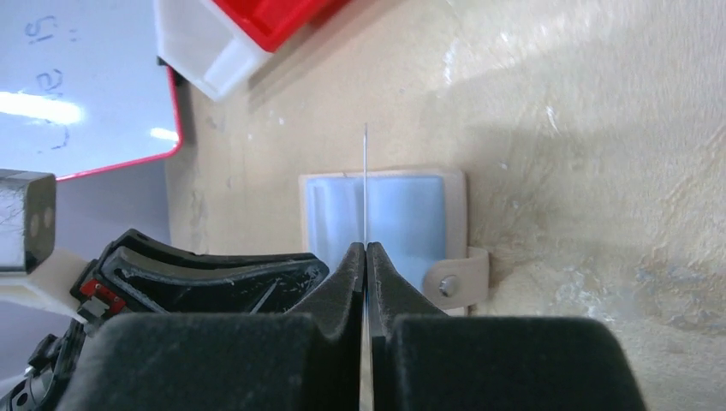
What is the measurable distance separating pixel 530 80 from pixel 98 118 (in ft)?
1.96

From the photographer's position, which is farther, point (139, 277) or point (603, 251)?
point (139, 277)

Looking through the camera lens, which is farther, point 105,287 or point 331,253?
point 331,253

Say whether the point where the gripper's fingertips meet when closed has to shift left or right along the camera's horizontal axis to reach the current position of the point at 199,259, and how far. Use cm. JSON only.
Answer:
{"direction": "left", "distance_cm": 10.3}

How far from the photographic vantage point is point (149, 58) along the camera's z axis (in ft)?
1.74

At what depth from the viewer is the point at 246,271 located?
0.721 ft

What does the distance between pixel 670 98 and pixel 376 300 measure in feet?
0.40

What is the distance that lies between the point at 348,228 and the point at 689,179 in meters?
0.19

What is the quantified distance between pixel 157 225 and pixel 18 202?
648mm

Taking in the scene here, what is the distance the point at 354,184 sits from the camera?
0.853ft

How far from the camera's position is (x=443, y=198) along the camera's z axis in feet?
0.66

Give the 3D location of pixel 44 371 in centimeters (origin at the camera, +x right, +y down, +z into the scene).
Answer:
(-16.6, 8.1, 18.8)

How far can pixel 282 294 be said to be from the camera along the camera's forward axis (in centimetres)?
23.4

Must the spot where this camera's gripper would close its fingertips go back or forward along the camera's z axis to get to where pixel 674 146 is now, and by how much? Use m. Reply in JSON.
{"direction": "back", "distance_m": 0.024}

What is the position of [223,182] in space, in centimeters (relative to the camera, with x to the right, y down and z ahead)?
(-18.4, -3.6, 46.4)

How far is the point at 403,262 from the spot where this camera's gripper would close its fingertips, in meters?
0.08

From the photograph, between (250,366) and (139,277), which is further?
(139,277)

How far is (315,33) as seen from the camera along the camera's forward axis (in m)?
0.28

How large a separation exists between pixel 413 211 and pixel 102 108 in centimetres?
53.9

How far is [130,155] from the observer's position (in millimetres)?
525

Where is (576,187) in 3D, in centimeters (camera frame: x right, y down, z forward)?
(8.4, -1.0, 15.1)

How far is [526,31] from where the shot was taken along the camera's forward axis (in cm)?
16.1

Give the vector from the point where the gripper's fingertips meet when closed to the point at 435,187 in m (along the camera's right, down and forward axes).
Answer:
(0.038, -0.028, 0.055)

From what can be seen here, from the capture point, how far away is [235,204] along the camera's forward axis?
436mm

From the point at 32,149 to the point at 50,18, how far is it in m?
0.19

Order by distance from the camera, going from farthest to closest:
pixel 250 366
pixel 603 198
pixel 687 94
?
pixel 603 198
pixel 687 94
pixel 250 366

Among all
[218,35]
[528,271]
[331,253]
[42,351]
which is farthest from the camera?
[218,35]
